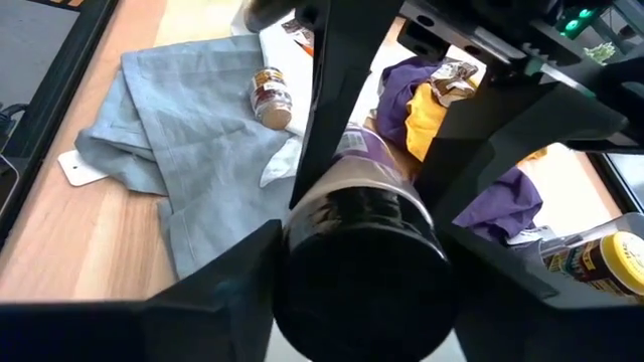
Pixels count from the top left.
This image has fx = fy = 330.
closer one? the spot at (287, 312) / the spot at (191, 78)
the spot at (287, 312)
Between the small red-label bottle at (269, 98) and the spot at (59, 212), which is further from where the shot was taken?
the small red-label bottle at (269, 98)
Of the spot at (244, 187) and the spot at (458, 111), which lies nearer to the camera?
the spot at (458, 111)
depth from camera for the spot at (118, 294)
23.1 cm
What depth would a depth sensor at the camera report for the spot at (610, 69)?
11.7 cm
